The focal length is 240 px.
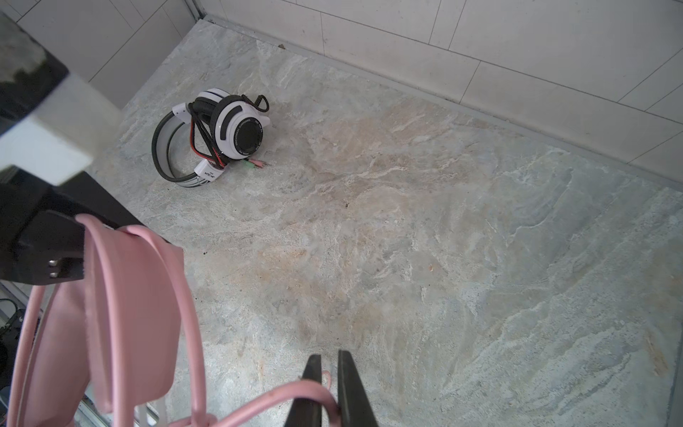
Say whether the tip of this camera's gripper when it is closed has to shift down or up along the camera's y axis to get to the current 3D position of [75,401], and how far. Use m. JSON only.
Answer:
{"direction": "down", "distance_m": 0.071}

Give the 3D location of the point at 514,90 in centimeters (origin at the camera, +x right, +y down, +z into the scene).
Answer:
(33.8, -23.7, 43.8)

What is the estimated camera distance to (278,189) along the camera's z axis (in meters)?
0.471

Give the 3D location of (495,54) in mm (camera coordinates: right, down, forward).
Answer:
(284, -280, 410)

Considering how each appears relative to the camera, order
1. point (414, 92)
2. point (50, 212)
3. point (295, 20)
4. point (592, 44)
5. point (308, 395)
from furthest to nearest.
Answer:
point (295, 20) → point (414, 92) → point (592, 44) → point (50, 212) → point (308, 395)

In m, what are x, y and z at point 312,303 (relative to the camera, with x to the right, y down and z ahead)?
(-0.028, 0.116, 0.403)

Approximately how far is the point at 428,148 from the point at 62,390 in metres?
0.544

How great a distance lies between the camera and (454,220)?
420 mm

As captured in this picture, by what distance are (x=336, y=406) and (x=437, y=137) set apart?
0.499 meters

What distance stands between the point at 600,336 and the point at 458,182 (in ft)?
0.954

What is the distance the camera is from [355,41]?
519mm

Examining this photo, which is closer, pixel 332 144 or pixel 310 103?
pixel 332 144

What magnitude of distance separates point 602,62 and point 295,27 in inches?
22.30

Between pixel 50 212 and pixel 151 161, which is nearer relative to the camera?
pixel 50 212

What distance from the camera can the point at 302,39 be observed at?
58.2 cm

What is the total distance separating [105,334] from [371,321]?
343 mm

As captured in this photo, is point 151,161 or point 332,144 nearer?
point 332,144

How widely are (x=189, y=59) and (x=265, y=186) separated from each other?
407 millimetres

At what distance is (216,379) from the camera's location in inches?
15.11

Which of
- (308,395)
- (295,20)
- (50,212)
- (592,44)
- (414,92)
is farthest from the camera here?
(295,20)

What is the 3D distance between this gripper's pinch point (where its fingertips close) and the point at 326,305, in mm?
313

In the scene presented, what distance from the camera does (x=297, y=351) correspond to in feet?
1.260

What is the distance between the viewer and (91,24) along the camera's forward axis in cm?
52.2

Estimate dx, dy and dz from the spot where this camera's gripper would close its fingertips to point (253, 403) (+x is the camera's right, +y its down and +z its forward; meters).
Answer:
(-0.029, 0.015, 0.002)

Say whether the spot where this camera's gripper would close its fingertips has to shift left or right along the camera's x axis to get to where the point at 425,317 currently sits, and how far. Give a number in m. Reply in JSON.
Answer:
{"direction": "right", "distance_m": 0.155}

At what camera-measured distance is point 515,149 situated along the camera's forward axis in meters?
0.447

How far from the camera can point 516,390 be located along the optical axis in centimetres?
34.2
